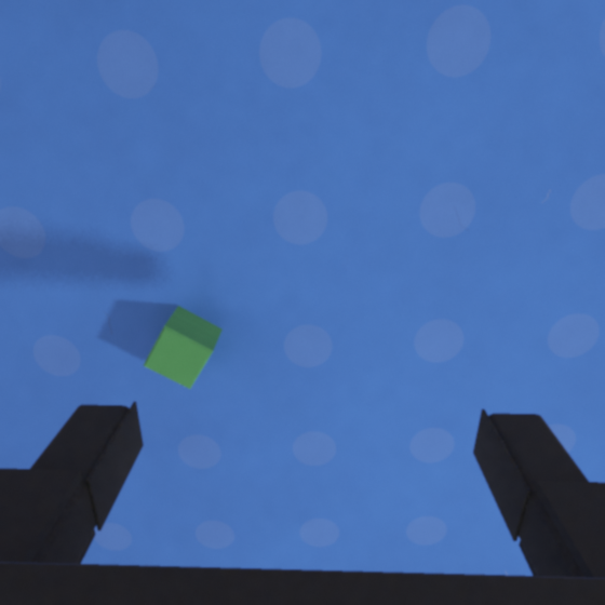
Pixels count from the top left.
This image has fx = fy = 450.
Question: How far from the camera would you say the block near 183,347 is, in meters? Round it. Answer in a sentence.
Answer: The block near 183,347 is at a depth of 0.18 meters.

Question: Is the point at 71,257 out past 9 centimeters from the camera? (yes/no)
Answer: yes

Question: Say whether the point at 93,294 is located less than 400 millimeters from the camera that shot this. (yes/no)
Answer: yes

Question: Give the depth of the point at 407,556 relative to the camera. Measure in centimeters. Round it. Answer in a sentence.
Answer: The point at 407,556 sits 26 centimeters from the camera.

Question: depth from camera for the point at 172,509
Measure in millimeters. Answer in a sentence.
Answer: From the lens, the point at 172,509 is about 249 millimeters away.

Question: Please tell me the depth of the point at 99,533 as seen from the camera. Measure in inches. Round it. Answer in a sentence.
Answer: From the lens, the point at 99,533 is about 10 inches away.

